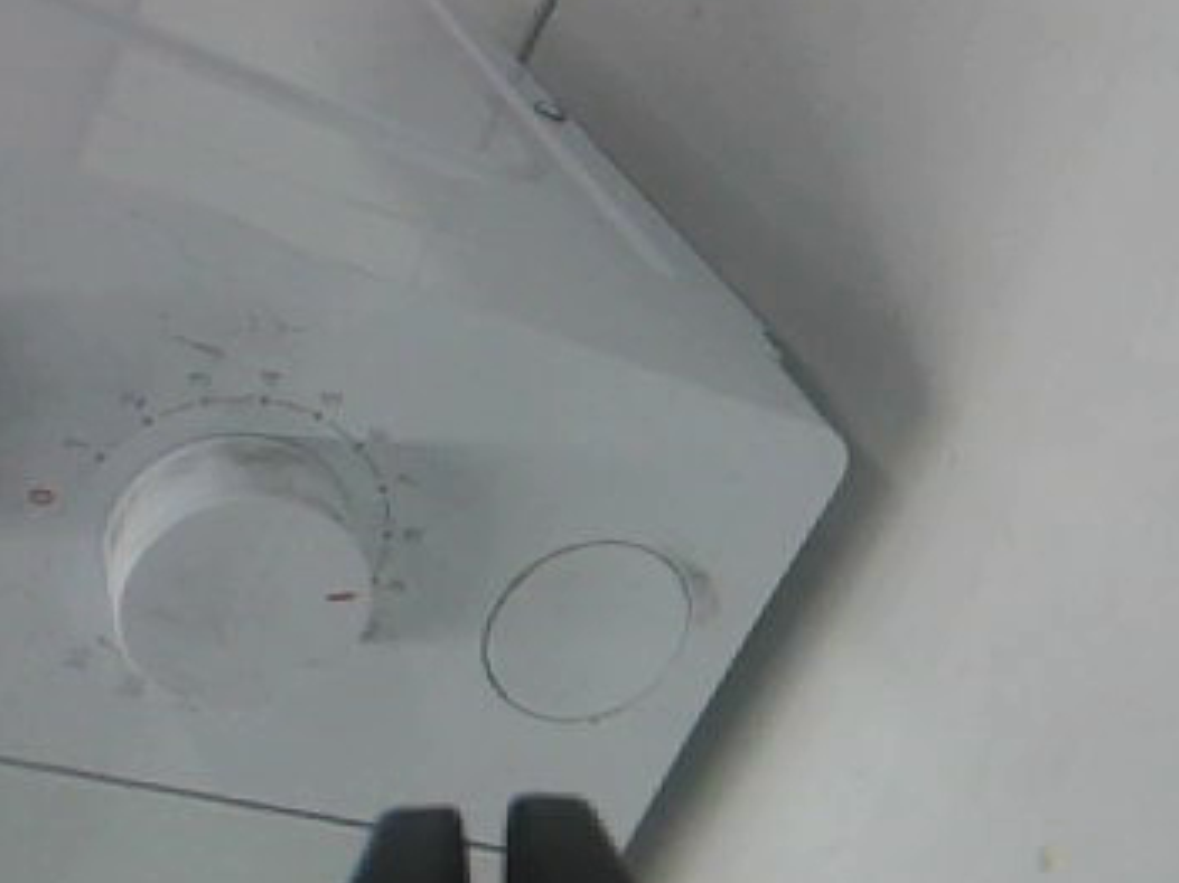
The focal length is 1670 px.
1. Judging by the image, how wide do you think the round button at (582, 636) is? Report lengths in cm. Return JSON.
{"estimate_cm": 3.5}
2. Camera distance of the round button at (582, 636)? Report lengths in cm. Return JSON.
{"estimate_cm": 27.2}
